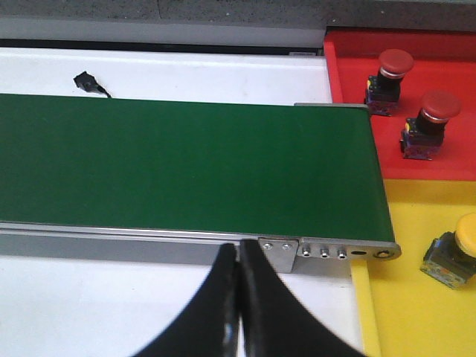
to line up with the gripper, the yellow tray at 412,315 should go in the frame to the left.
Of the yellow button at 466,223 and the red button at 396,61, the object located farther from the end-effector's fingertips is the red button.
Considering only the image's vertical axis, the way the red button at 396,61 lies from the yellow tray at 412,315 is up.
